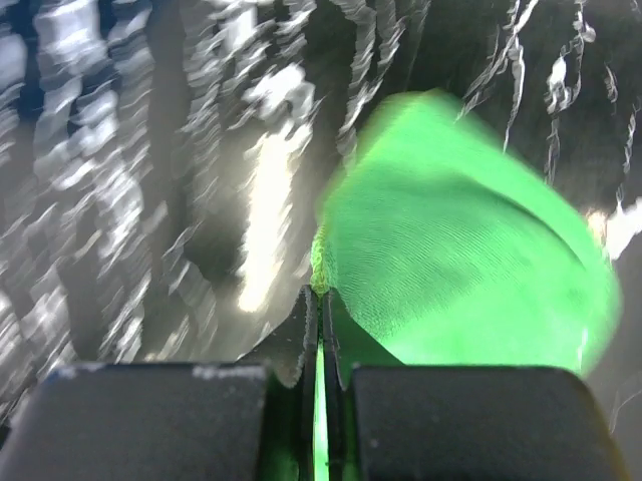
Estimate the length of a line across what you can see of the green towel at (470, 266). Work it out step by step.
True size ≈ 18.2 cm
Edge pixels: (351, 167), (592, 367)
Size in the image = √((592 − 351)² + (367 − 167)²) = 313 px
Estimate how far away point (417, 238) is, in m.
0.197
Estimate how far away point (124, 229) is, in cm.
27.0
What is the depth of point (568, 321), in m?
0.210
